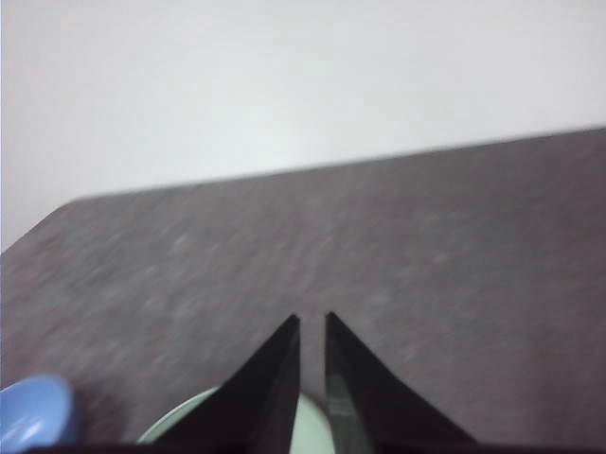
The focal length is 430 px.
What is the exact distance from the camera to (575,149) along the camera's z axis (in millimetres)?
591

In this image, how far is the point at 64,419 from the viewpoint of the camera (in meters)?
0.39

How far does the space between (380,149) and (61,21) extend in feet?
1.93

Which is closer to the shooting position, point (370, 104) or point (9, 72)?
point (370, 104)

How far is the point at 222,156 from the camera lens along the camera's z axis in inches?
32.10

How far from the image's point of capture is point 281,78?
69.1 cm

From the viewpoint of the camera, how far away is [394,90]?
25.83 inches

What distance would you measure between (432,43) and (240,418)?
634 mm

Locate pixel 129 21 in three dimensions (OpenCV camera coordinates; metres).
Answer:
(-0.296, -0.335, 0.700)

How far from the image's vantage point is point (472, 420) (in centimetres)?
33.5

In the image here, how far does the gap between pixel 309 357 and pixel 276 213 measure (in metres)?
0.30

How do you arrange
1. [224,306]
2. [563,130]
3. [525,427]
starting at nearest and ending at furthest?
[525,427] < [224,306] < [563,130]

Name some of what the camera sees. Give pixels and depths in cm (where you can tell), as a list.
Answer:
- blue bowl (33,412): 43.4 cm
- green plate (172,422)

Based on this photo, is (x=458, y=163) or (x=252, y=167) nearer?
(x=458, y=163)

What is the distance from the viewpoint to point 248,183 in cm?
80.1

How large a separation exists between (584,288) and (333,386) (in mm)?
394

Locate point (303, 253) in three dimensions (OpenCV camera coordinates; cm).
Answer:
(-1.0, 3.7, 57.4)

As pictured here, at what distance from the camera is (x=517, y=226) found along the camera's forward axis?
50.1 cm
